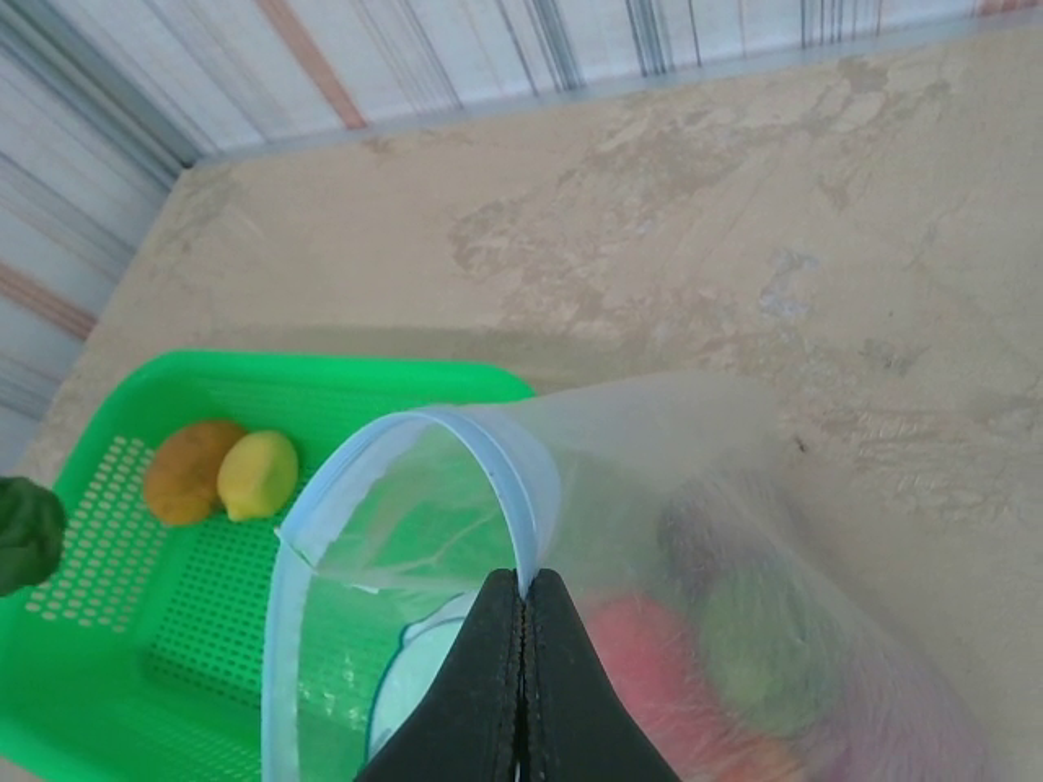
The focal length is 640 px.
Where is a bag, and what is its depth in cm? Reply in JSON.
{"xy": [747, 611], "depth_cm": 33.5}
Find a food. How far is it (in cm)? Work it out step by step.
Pixel: (186, 463)
Edges: (168, 524), (208, 420)
Apparent size = √((208 - 168)² + (524 - 420)²) = 111 px
Actual size ≈ 8.1 cm
Depth = focal length × actual size / apparent size = 640 × 8.1 / 111 = 46.7 cm
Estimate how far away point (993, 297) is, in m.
0.369
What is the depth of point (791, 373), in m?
0.394
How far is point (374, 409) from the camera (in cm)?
42.0
